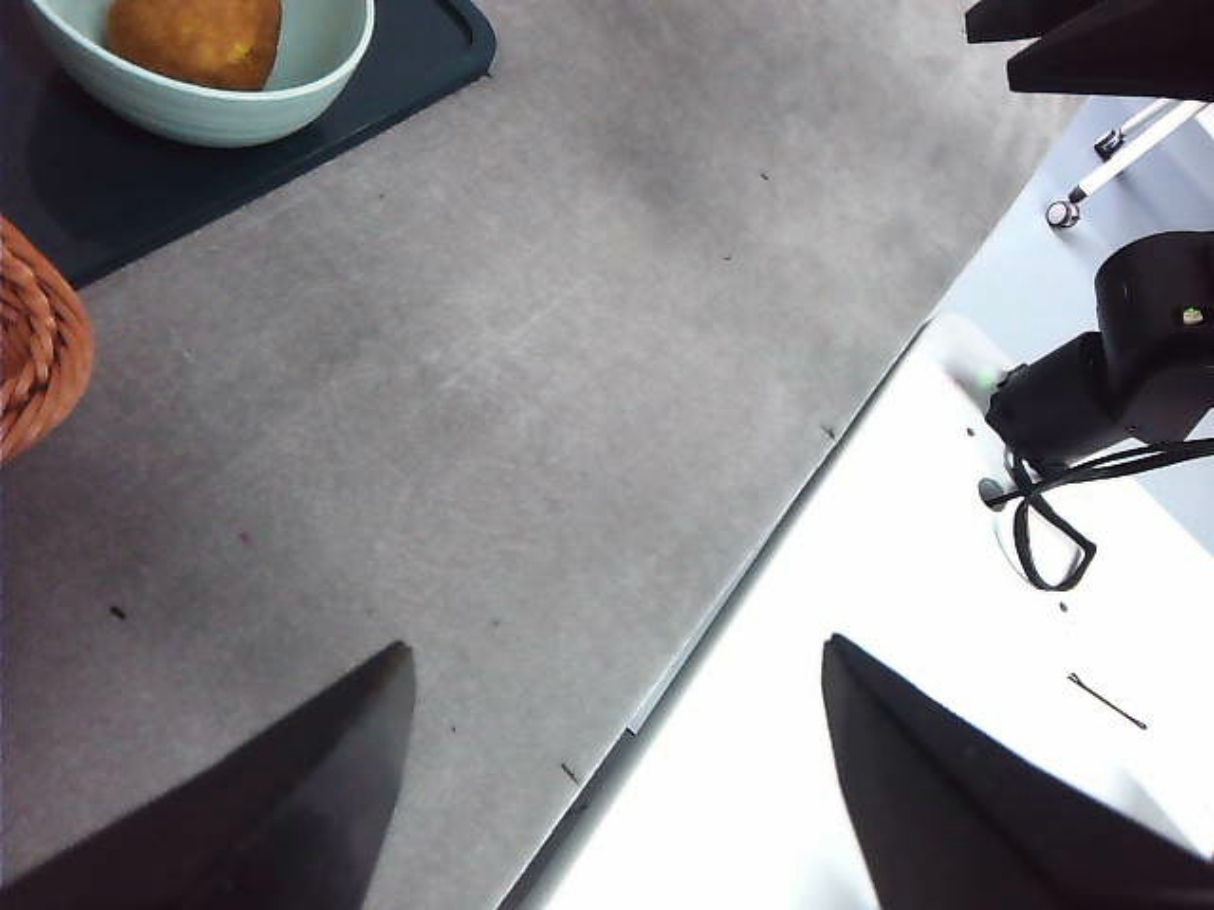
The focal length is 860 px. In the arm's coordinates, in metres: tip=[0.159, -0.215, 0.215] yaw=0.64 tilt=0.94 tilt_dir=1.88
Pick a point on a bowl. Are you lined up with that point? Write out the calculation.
Bowl: at (327, 33)
Spot straight below the gripper: (384, 821)
Gap right in the picture ≈ -0.068 m
Gap up in the picture ≈ 0.285 m
Picture right, in the arm's axes = (cos(yaw), sin(yaw)) = (cos(0.64), sin(0.64)) = (0.802, 0.597)
Picture up, in the arm's axes = (-sin(yaw), cos(yaw)) = (-0.597, 0.802)
Move = gap right * picture right + gap up * picture up = -0.068 * (0.802, 0.597) + 0.285 * (-0.597, 0.802) = (-0.225, 0.188) m
Target = tip + move = (0.159, -0.215) + (-0.225, 0.188) = (-0.066, -0.027) m
Length of the move = sqrt((-0.225)^2 + 0.188^2) = 0.293 m
Lined up (within 0.02 m)? 0.293 >= 0.02, so no
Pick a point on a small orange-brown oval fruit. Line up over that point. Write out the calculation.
Small orange-brown oval fruit: at (203, 42)
Spot straight below the gripper: (384, 821)
Gap right in the picture ≈ -0.106 m
Gap up in the picture ≈ 0.247 m
Picture right, in the arm's axes = (cos(yaw), sin(yaw)) = (cos(0.64), sin(0.64)) = (0.802, 0.597)
Picture up, in the arm's axes = (-sin(yaw), cos(yaw)) = (-0.597, 0.802)
Move = gap right * picture right + gap up * picture up = -0.106 * (0.802, 0.597) + 0.247 * (-0.597, 0.802) = (-0.232, 0.135) m
Target = tip + move = (0.159, -0.215) + (-0.232, 0.135) = (-0.073, -0.080) m
Length of the move = sqrt((-0.232)^2 + 0.135^2) = 0.268 m
Lined up already (within 0.02 m)? 0.268 >= 0.02, so no
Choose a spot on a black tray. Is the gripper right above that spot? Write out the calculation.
Black tray: at (99, 190)
Spot straight below the gripper: (384, 821)
Gap right in the picture ≈ -0.132 m
Gap up in the picture ≈ 0.206 m
Picture right, in the arm's axes = (cos(yaw), sin(yaw)) = (cos(0.64), sin(0.64)) = (0.802, 0.597)
Picture up, in the arm's axes = (-sin(yaw), cos(yaw)) = (-0.597, 0.802)
Move = gap right * picture right + gap up * picture up = -0.132 * (0.802, 0.597) + 0.206 * (-0.597, 0.802) = (-0.229, 0.086) m
Target = tip + move = (0.159, -0.215) + (-0.229, 0.086) = (-0.070, -0.129) m
Length of the move = sqrt((-0.229)^2 + 0.086^2) = 0.245 m
Lined up (within 0.02 m)? 0.245 >= 0.02, so no
